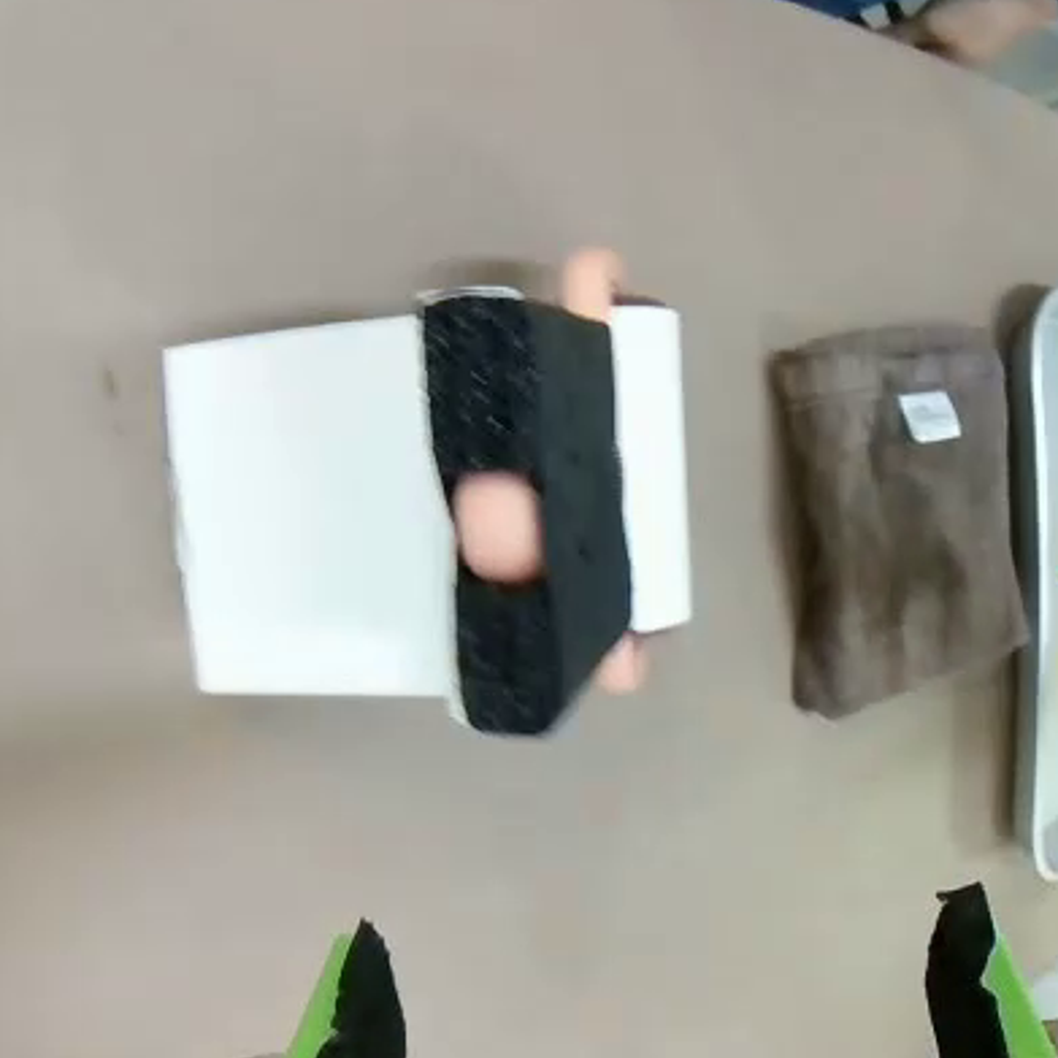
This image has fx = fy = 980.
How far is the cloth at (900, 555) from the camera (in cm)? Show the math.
True span ≈ 17.2 cm
Opposite edges: (882, 332), (912, 688)
Apparent span = √((912 − 882)² + (688 − 332)²) = 357 px
Distance = focal length × true span ÷ apparent span = 980 × 17.2 ÷ 357 = 47.2 cm
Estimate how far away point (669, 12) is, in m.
0.35
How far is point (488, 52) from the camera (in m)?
0.31
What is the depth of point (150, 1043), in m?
0.29
